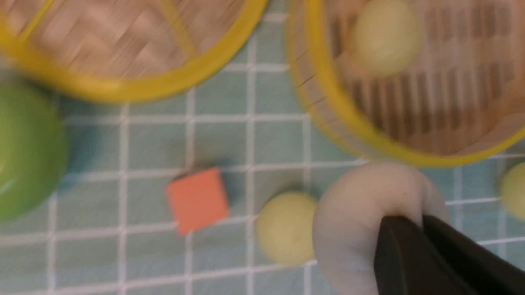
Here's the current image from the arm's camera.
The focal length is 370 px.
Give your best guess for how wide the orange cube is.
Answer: ~1.5 in
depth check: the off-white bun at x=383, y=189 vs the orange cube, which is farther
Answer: the orange cube
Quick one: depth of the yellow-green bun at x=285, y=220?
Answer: ~10.6 in
